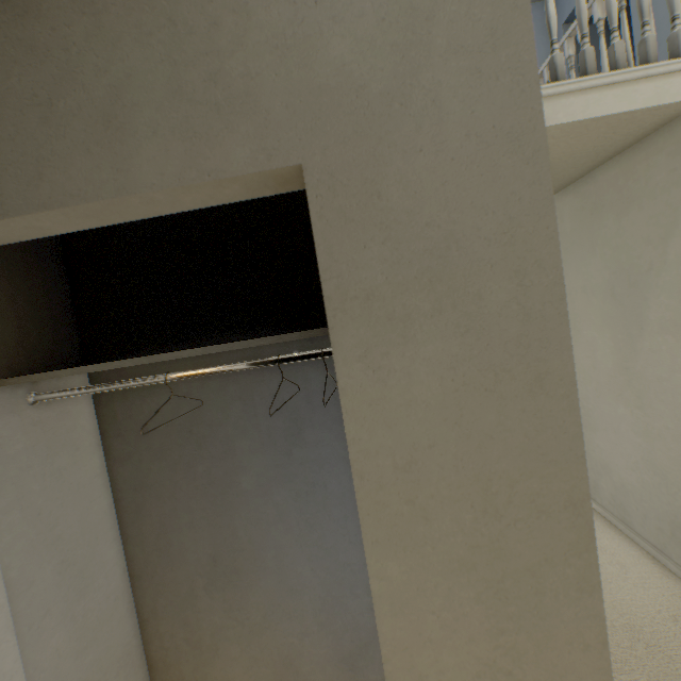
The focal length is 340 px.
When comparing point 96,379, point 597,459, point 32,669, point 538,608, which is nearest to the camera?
point 538,608

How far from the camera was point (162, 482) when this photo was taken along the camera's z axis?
4.66ft

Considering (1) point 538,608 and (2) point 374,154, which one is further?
(1) point 538,608

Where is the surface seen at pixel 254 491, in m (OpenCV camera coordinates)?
(-0.35, 0.62, 1.40)

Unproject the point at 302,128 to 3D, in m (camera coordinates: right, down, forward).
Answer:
(-0.07, -0.39, 0.62)

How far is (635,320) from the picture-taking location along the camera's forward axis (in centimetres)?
204

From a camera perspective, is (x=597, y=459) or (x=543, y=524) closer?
(x=543, y=524)

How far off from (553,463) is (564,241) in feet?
8.31

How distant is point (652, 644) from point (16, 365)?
118 inches

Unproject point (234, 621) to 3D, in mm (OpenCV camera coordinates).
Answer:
(-449, 1193, 1443)

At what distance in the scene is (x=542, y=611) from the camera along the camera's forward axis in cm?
66

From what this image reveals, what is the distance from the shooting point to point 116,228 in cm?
136

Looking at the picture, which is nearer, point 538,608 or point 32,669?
point 538,608

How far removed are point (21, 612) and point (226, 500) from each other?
638mm

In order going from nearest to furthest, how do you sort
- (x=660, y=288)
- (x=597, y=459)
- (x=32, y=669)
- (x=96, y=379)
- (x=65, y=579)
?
(x=32, y=669)
(x=65, y=579)
(x=96, y=379)
(x=660, y=288)
(x=597, y=459)

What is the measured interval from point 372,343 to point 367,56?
510mm

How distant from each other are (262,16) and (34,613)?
170 centimetres

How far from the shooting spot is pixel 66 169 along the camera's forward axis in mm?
645

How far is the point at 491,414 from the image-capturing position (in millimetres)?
636

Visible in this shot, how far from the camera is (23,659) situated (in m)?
1.01

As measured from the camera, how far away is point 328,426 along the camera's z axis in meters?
1.37

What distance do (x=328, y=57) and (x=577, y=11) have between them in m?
1.68

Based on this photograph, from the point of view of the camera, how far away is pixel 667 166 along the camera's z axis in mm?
1693
